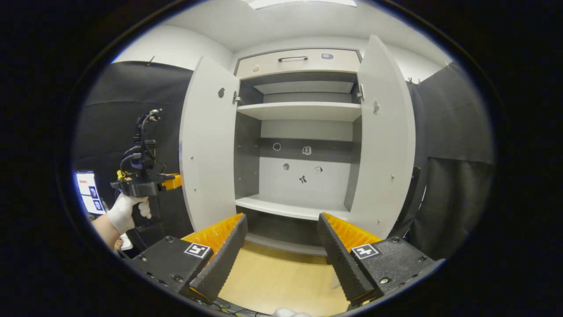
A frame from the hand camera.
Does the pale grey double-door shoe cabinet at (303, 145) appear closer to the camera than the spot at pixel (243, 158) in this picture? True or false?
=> false
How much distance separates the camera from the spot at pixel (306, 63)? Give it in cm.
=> roughly 36.1 cm
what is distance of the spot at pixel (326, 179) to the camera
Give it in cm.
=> roughly 66.7 cm
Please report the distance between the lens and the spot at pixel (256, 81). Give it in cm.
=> roughly 47.3 cm
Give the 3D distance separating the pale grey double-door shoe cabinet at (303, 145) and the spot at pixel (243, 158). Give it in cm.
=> roughly 29.6 cm
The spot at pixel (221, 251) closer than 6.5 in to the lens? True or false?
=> true
